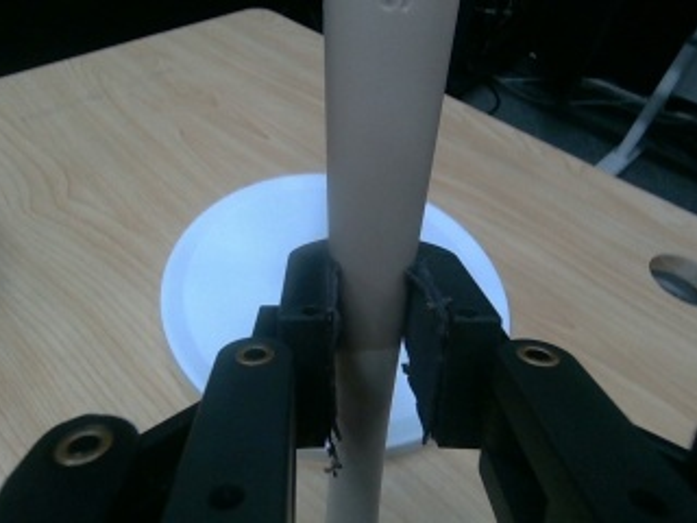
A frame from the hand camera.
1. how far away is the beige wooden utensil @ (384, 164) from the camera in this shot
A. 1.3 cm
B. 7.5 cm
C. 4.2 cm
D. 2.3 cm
B
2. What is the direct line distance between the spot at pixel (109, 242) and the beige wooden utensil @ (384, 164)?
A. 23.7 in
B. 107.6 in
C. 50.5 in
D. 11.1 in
D
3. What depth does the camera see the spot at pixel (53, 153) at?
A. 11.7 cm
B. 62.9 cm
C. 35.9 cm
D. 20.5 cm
C
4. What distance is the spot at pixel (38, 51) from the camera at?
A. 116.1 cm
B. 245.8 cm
A
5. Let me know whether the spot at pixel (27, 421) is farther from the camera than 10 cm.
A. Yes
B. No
A
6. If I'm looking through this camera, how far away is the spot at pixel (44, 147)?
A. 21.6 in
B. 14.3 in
B
